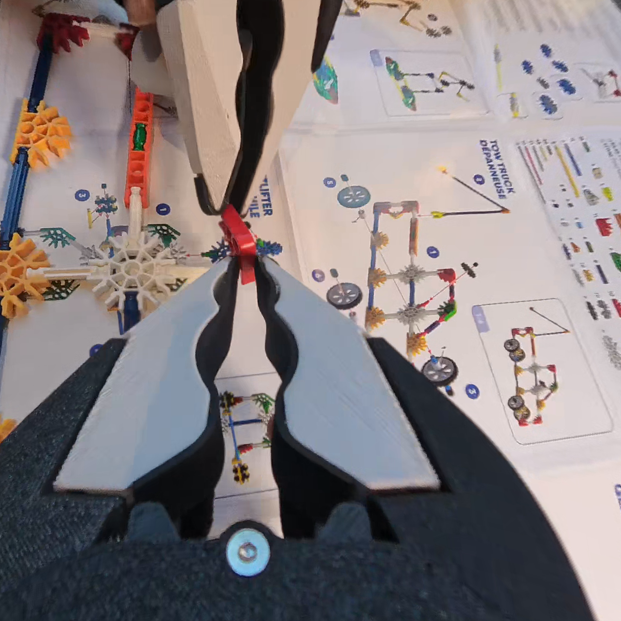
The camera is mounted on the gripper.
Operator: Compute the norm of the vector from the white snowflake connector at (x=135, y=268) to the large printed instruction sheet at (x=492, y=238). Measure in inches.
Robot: I get 7.3 inches.
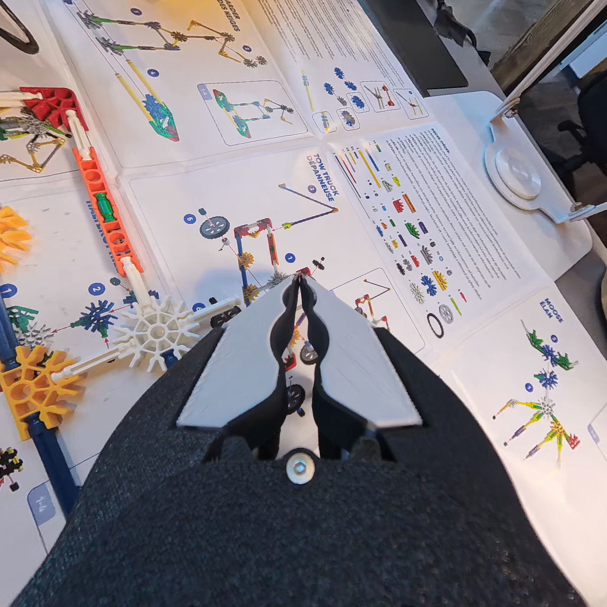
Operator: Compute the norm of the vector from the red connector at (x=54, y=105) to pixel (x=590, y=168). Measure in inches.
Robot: I get 125.9 inches.
